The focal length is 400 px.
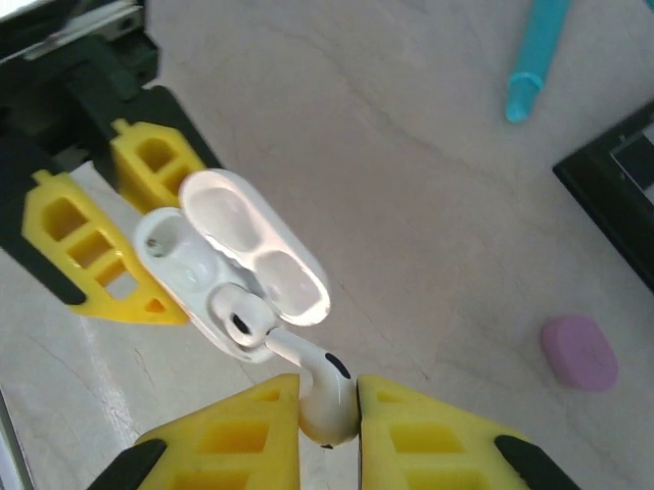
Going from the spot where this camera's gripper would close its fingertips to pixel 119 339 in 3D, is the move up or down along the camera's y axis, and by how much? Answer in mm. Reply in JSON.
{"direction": "down", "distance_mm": 34}

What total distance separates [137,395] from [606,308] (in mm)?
386

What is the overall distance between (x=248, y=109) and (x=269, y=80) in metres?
0.036

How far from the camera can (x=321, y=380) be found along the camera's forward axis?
9.0 centimetres

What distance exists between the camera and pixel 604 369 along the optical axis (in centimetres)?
30.2

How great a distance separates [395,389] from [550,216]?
1.118ft

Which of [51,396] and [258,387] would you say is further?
[51,396]

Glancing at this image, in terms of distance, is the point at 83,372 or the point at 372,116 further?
the point at 372,116

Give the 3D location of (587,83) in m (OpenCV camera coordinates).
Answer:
(0.267, -0.165, 0.401)

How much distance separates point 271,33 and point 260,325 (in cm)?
34.4

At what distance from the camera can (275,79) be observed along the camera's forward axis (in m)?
0.367

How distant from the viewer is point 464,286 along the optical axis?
334mm

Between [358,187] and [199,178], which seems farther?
[358,187]

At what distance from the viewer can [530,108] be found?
366mm

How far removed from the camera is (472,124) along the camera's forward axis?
1.232 ft

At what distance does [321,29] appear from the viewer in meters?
0.387

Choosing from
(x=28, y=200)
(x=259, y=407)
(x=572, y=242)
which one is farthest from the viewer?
(x=572, y=242)

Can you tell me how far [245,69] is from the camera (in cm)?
36.7

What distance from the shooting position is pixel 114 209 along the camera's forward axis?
12.67 inches

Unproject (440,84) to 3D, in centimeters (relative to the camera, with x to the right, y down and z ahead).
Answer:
(11.4, -15.6, 38.3)

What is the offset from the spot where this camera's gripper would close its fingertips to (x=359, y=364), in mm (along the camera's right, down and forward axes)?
(27, 57, 217)

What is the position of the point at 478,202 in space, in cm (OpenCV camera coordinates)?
(13.9, -3.9, 35.5)

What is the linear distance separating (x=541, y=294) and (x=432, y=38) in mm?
266

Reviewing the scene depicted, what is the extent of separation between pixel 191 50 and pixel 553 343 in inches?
15.71

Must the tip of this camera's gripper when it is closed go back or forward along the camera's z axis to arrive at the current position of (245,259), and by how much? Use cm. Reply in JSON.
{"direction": "forward", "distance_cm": 3.4}

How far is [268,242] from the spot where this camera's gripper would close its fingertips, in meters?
0.051

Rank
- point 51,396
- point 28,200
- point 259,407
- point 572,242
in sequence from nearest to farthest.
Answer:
point 259,407 → point 28,200 → point 51,396 → point 572,242
